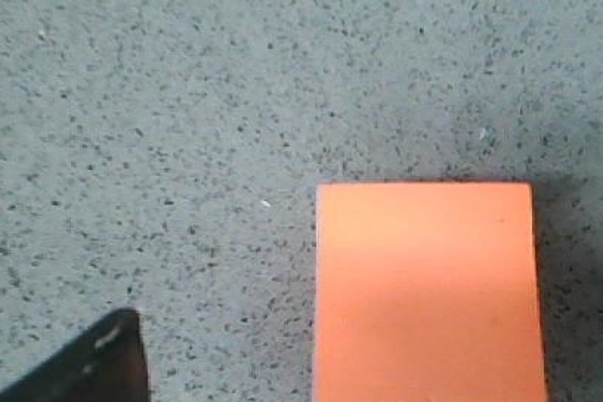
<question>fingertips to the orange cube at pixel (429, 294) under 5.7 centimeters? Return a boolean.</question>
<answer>false</answer>
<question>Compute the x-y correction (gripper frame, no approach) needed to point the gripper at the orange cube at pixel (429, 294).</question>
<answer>right 1.0 centimeters / down 3.3 centimeters</answer>
